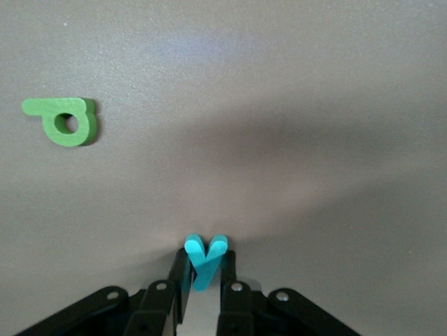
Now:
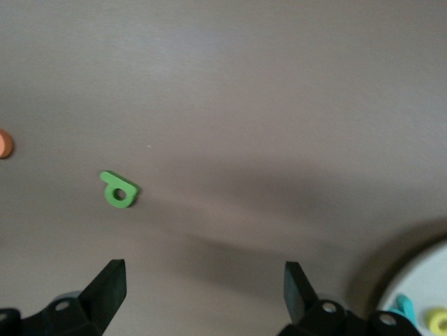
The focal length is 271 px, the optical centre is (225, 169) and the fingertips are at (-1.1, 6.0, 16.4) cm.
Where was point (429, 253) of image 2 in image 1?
out of view
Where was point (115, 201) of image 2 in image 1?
[65, 137]
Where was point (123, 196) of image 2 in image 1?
[75, 124]
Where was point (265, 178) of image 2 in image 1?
out of view
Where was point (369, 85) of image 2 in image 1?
out of view
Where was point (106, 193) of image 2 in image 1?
[46, 130]
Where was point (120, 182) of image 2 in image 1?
[56, 102]
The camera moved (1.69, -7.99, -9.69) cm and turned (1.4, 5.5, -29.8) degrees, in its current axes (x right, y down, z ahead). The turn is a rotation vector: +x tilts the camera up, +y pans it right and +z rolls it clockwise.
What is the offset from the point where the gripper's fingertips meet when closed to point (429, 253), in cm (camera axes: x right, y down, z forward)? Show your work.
Same point in image 1: out of view, so can't triangulate
Depth by eye ≈ 21.3 cm
Right of the camera ≈ 16.2 cm
Down from the camera ≈ 6.7 cm
From the fingertips = (right, down, depth) - fingertips = (16.2, 6.7, 21.3) - (-1.1, 6.0, 16.4) = (17.3, 0.7, 4.9) cm
Between the fingers? no
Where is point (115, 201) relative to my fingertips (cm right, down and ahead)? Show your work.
Same point in image 1: (65, 137)
Lens distortion: small
Corrected for the turn = (65, 137) rotated by (-1.4, -5.5, 29.8) degrees = (68, 56)
Shift in y = 56 - 201 = -145 px
Pixels from centre = 56 - 169 = -113 px
Depth = (focal length * move down - pixels from centre * move ahead) / shift = (271 * (-7.99) - (-113) * (-9.69)) / (-145) = (-2165.29 - 1094.97) / (-145) = -3260.26 / (-145) = 22.5 cm
Right of the camera = (x - centre x) * depth / focal length = (115 - 225) * 22.5 / 271 = -9.1 cm
Down from the camera = (y - centre y) * depth / focal length = (201 - 169) * 22.5 / 271 = 2.7 cm
From the fingertips = (right, down, depth) - fingertips = (-9.1, 2.7, 22.5) - (-1.1, 6.0, 16.4) = (-8.0, -3.3, 6.1) cm
Between the fingers? no
